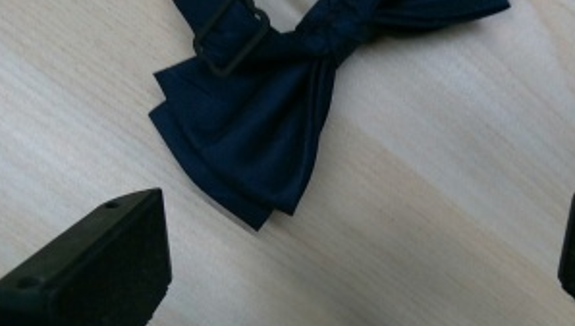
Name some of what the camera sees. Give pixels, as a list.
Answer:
- navy bow tie [305,83]

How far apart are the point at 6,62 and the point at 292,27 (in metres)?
0.087

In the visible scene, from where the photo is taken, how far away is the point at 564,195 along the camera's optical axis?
13.1cm

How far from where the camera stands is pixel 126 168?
5.31 inches

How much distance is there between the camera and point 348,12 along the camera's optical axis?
0.386 feet

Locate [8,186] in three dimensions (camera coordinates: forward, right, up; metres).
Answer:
(0.136, -0.085, -0.007)

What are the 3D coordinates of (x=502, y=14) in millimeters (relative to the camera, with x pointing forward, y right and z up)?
(131, 70, 48)

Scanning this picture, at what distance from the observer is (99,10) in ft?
0.443

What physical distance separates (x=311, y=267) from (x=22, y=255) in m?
0.089

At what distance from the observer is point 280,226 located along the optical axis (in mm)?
134

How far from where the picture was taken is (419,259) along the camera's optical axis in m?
0.133

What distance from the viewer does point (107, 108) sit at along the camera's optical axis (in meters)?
0.135

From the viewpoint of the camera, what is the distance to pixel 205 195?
13.4cm

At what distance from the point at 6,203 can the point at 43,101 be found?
1.31 inches

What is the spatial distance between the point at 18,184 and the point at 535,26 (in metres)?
0.171
